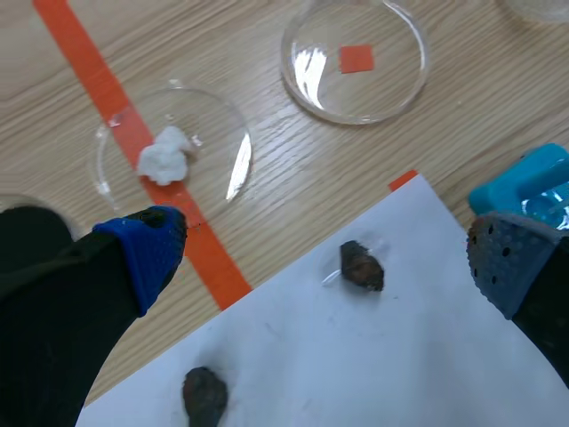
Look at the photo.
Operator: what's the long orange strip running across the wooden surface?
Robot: it looks like a strip of orange tape stuck to the surface.
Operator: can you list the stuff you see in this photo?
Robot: there are clear round dishes, a white lump, two dark brown lumps, a white sheet, orange tape, a shiny blue object and two gripper fingers with blue tips on a wooden surface.
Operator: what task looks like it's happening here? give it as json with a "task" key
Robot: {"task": "sorting small lumps into clear round dishes"}
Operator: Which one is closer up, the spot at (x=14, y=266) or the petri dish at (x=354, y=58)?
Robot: The spot at (x=14, y=266)
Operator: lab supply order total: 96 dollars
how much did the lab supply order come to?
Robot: 96 dollars
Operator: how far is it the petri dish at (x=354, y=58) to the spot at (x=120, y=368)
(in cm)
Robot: 22.6cm
